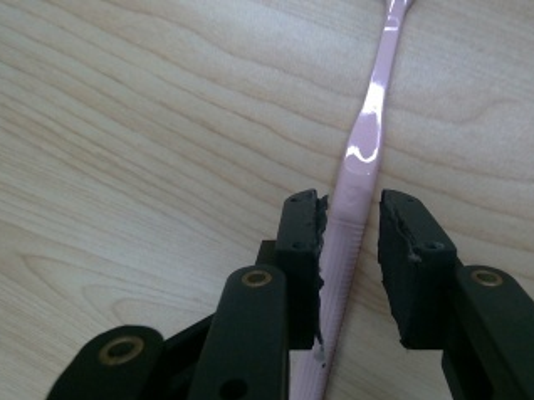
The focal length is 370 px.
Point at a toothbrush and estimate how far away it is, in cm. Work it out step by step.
Pixel: (351, 195)
Edges: (333, 197), (369, 205)
Size in pixels = √((369 - 333)² + (205 - 197)²) = 37 px
Actual size ≈ 1.3 cm
Distance = focal length × actual size / size in pixels = 370 × 1.3 / 37 = 13.0 cm
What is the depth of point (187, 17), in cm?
13.3
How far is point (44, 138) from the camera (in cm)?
14.8
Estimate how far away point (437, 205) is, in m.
0.12
